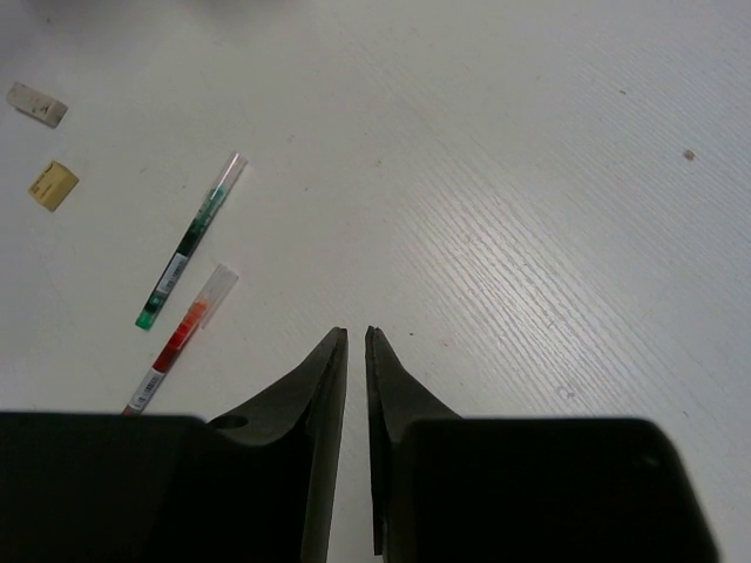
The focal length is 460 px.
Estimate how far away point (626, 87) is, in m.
0.285
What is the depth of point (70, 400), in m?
0.329
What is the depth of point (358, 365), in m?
0.287
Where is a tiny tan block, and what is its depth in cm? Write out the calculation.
Location: (55, 182)
Endpoints: (39, 202), (67, 169)
Span in the image = √((67 - 39)² + (202 - 169)²) = 43 px
Actual span ≈ 3.4 cm
Depth = focal length × actual span / span in the image = 460 × 3.4 / 43 = 36.4 cm
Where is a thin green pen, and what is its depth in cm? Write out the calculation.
Location: (225, 182)
Endpoints: (140, 326), (240, 155)
Span in the image = √((240 - 140)² + (326 - 155)²) = 198 px
Actual span ≈ 14.2 cm
Depth = focal length × actual span / span in the image = 460 × 14.2 / 198 = 33.0 cm
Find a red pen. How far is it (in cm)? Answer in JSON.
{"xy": [223, 278], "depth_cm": 31.9}
